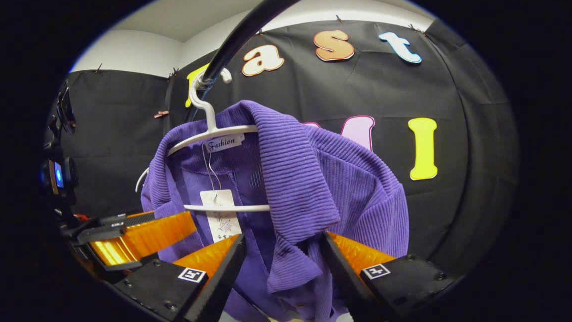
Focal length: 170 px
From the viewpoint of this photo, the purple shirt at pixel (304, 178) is 4.9 inches away.
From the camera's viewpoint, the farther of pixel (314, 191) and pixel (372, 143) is pixel (372, 143).
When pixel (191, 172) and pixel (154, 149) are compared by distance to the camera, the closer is pixel (191, 172).
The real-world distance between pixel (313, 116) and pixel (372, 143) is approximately 10.5 inches.
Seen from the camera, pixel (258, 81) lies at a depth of 26.6 inches.
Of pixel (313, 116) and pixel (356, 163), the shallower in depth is pixel (356, 163).
